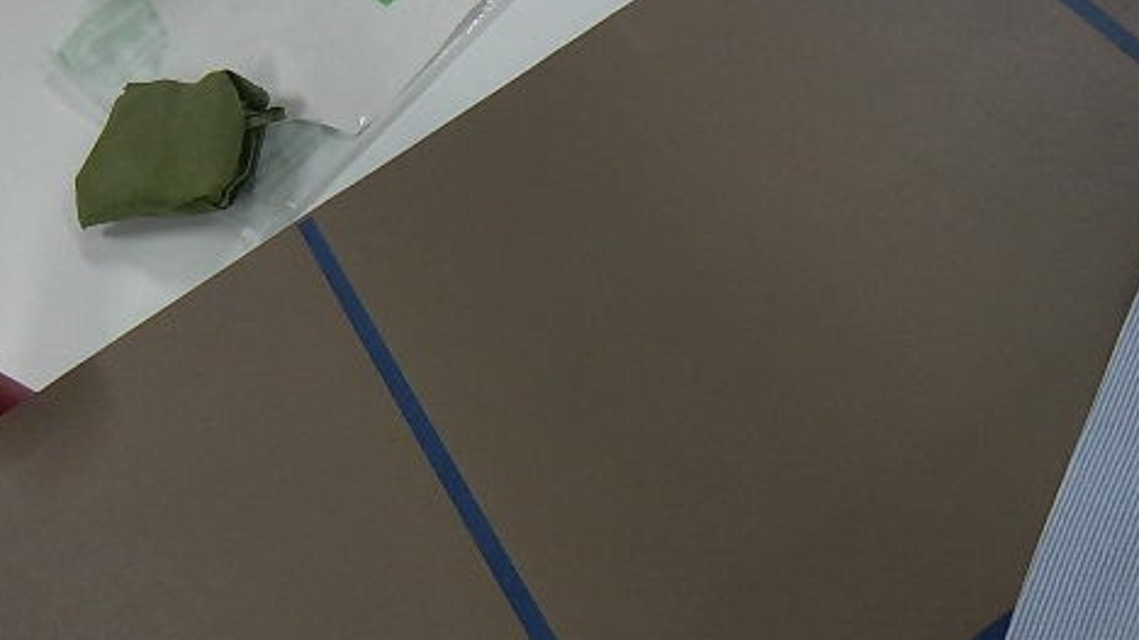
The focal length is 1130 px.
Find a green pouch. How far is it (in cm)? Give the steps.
Pixel: (176, 152)
Endpoints: (87, 157), (264, 134)
Size in pixels = sqrt((264 - 87)^2 + (157 - 134)^2) = 178 px
True size ≈ 12.9 cm
Distance from the camera = focal length * true size / size in pixels = 1130 * 12.9 / 178 = 81.9 cm
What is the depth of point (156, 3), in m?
0.892
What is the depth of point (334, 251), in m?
0.616
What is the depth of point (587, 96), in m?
0.628
